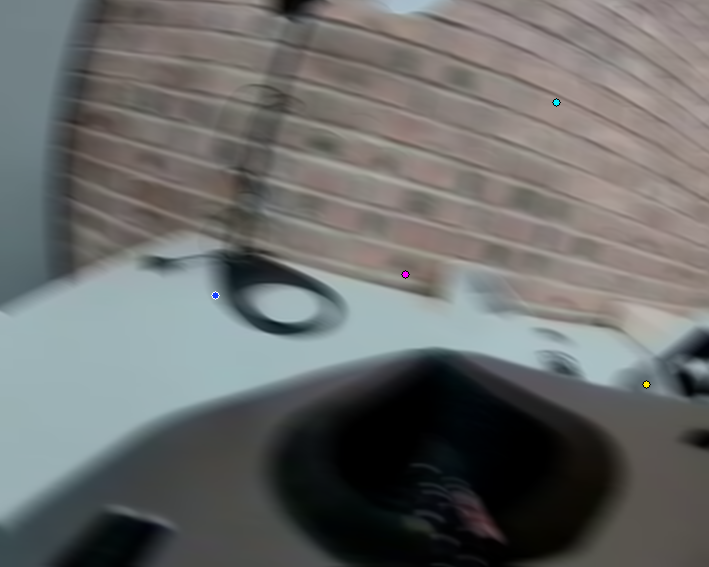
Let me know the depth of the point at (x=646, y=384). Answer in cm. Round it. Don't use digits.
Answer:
twelve centimetres
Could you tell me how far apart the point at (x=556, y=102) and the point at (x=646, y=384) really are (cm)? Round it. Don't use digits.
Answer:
fifty centimetres
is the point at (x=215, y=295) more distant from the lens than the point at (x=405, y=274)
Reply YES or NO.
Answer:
NO
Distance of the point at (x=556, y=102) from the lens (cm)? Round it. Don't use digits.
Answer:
thirty-seven centimetres
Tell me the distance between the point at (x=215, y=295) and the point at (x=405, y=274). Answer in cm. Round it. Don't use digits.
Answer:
thirty-two centimetres
